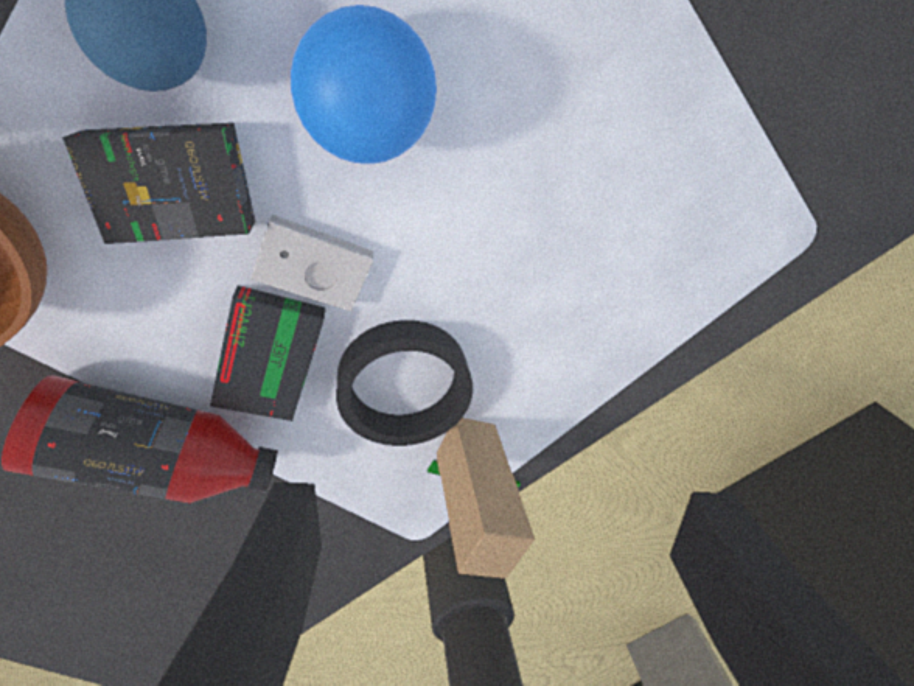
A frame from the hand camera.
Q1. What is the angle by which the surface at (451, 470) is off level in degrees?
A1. 90 degrees

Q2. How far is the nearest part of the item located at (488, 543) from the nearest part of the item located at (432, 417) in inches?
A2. 0.5 inches

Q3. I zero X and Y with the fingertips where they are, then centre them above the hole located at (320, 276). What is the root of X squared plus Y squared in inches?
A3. 2.5 inches

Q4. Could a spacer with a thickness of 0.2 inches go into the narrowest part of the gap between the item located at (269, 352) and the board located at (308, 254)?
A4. yes

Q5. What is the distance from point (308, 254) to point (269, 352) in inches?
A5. 2.9 inches

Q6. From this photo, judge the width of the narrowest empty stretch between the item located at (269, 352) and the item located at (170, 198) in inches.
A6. 1.6 inches

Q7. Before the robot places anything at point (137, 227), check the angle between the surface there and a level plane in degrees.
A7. 0 degrees

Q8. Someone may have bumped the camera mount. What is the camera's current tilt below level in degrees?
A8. 54 degrees

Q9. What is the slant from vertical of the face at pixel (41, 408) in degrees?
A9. 25 degrees

